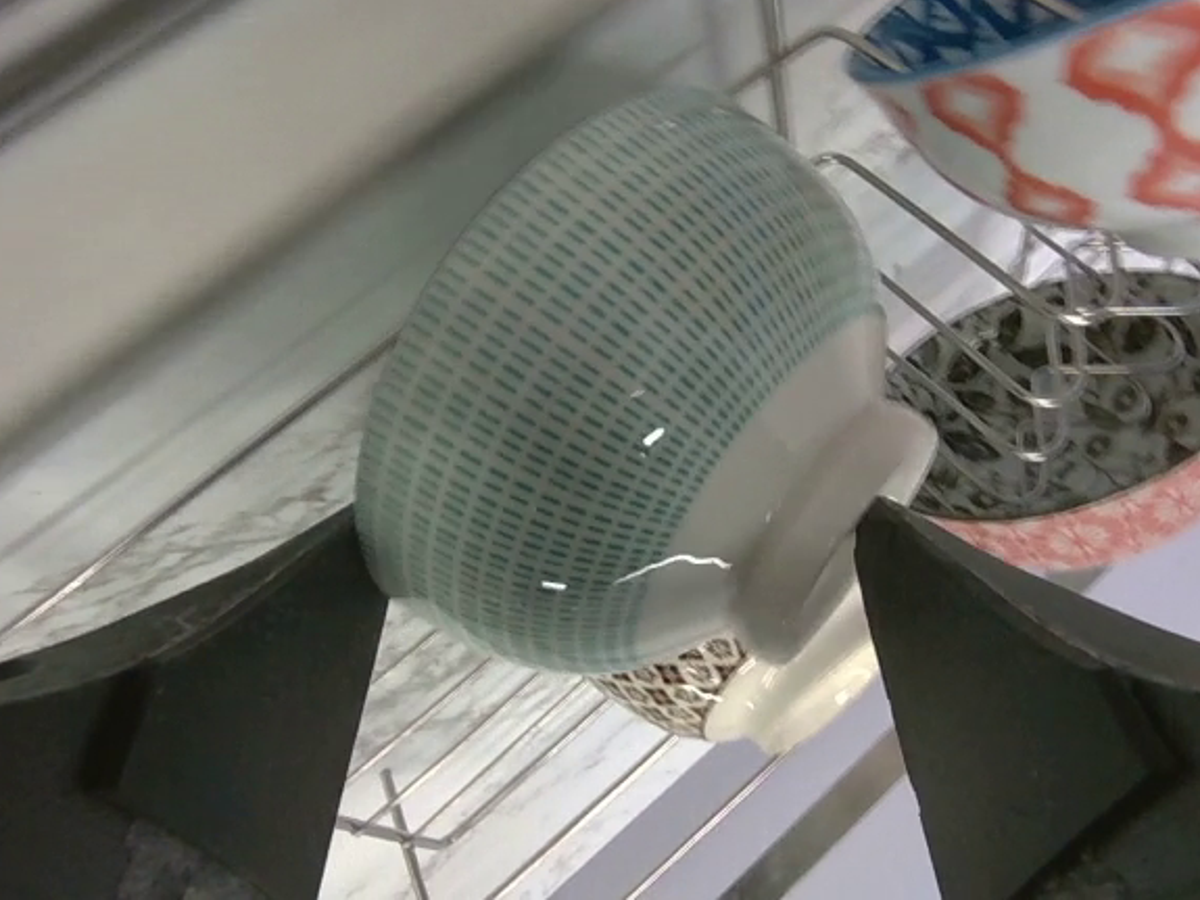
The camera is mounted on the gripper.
For someone facing the lens head-on, which arm, left or right, could reach the blue-and-red bowl @ [1096, 86] without crossing their body?
Options: left | right
left
For the slowest grab of the dark patterned bowl @ [1075, 420], should the gripper parked at the right or left edge of the picture be used?
Options: left | right
left
Should someone behind the camera, looking the same way, grab the dark patterned bowl @ [1075, 420] with their left or right hand to avoid reaching across their body?
Options: right | left
right
